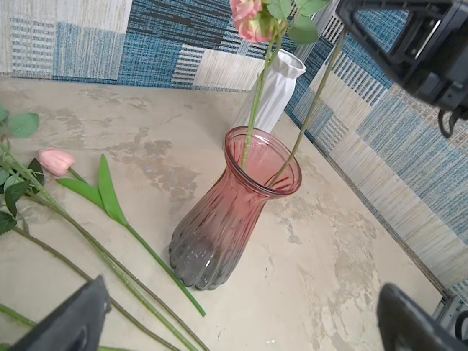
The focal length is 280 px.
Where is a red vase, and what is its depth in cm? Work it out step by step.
Pixel: (214, 231)
Edge pixels: (175, 272), (278, 140)
Size in pixels = √((278 − 175)² + (272 − 140)²) = 167 px
Physical size ≈ 22.3 cm
Distance from the camera = focal length × physical size / size in pixels = 280 × 22.3 / 167 = 37.4 cm
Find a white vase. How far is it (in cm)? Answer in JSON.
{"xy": [286, 69], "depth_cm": 52.5}
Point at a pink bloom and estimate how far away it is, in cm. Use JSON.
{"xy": [55, 160], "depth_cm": 40.7}
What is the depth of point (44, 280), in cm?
32.9
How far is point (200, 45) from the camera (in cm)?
73.2
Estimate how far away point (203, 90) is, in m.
0.798
